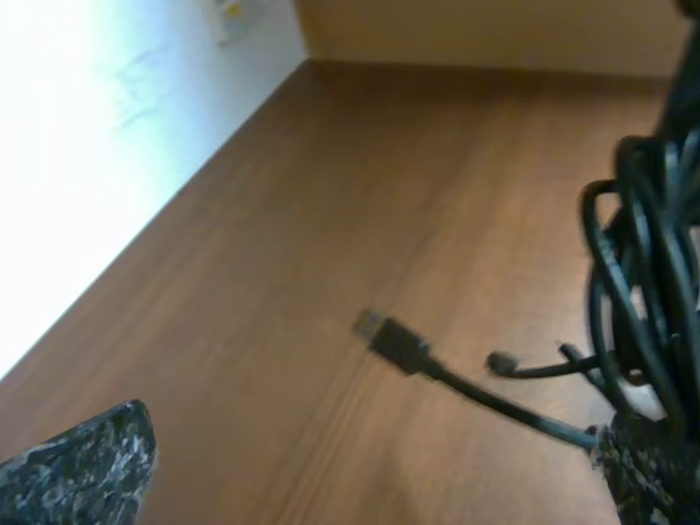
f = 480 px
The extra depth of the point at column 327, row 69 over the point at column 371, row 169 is 25.0 centimeters.
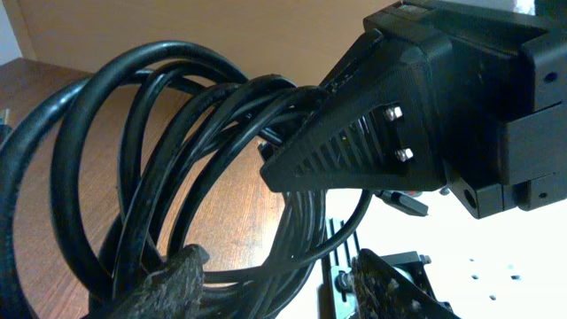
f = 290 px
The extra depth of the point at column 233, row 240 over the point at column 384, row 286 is 37.3 centimeters.
